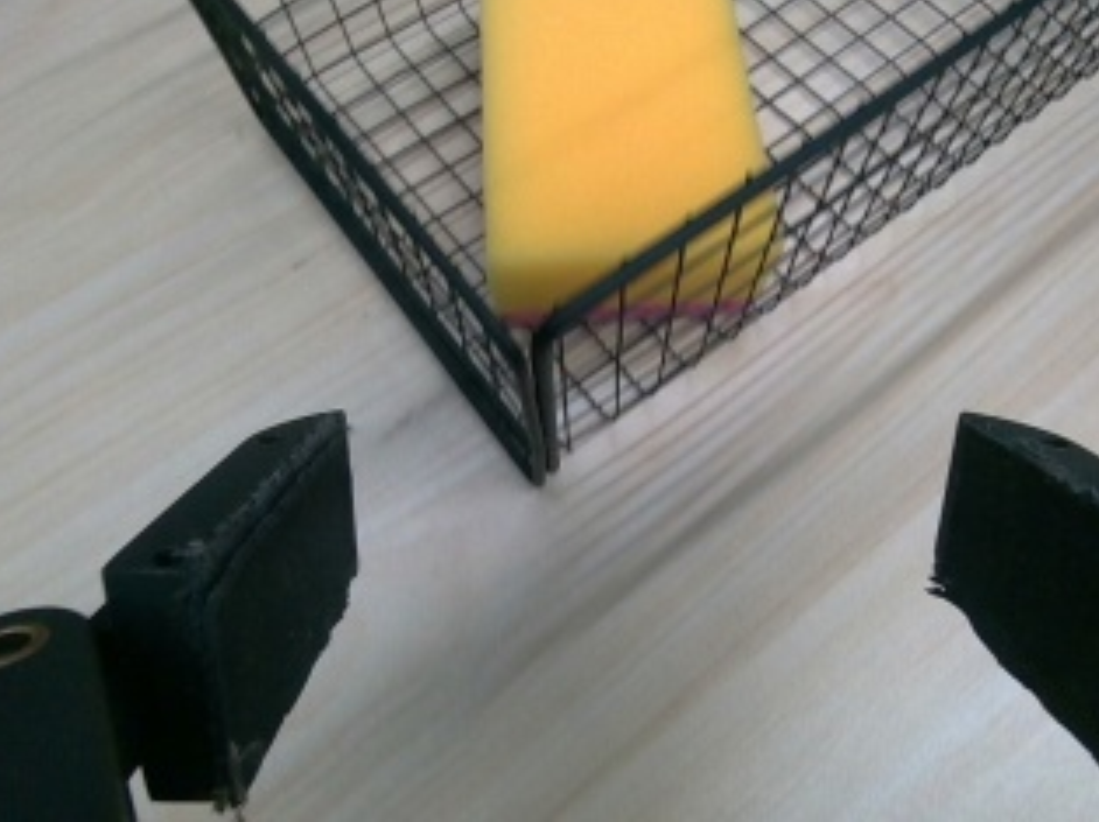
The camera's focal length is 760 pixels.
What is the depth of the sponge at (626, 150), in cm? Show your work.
Actual size ≈ 6.7 cm
Endpoints: (484, 150), (764, 150)
Apparent size = 764 - 484 = 280 px
Distance from the camera = focal length × actual size / apparent size = 760 × 6.7 / 280 = 18.2 cm
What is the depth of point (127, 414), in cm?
20.1
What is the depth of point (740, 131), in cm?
18.3
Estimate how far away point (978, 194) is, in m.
0.22
